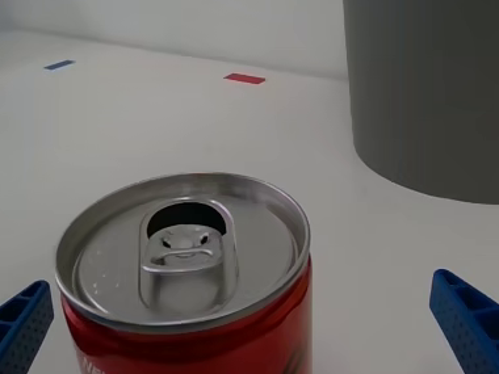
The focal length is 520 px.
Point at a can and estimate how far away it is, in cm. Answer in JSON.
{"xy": [192, 364], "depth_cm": 8.7}
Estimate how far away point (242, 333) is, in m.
0.087
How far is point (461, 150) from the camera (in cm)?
28.7
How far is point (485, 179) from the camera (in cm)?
29.0
